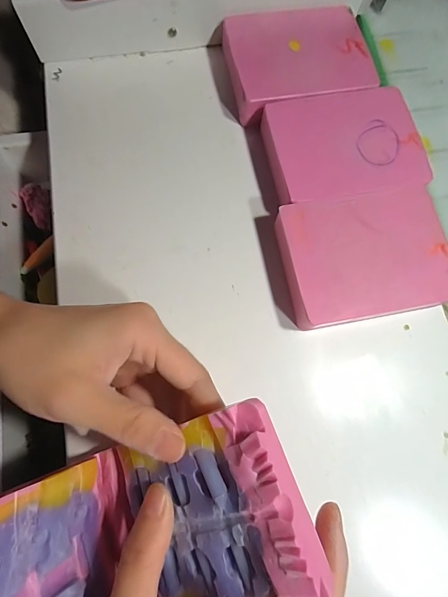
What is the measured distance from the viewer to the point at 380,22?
285 millimetres

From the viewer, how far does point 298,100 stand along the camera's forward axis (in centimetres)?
23.9

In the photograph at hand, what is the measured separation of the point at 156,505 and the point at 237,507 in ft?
0.13

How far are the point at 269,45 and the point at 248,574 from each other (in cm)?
31.7

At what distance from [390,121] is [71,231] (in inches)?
9.21

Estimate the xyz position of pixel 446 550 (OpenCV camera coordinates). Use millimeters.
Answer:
(129, 146, 199)

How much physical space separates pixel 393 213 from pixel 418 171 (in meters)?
0.04

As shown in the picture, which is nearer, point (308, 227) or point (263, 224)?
point (308, 227)

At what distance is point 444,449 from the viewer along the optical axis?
0.21 metres

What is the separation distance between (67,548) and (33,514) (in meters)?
0.02

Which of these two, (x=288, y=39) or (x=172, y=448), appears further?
(x=288, y=39)

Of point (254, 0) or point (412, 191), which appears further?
point (254, 0)

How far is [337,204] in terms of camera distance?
22.1cm

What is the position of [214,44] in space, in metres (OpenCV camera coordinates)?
(-0.007, -0.205, 0.278)

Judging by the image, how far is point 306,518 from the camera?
13.7 cm

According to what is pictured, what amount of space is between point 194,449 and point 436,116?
29.6cm

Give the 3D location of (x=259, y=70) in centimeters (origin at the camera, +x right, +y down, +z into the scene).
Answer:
(2.5, -16.1, 24.4)

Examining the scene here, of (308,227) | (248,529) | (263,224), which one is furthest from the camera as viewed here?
(263,224)

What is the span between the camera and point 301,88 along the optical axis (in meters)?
0.24

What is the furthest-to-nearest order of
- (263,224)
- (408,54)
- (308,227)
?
(408,54) → (263,224) → (308,227)

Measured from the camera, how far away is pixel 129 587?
139mm

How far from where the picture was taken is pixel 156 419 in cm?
15.1

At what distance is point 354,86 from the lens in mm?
244
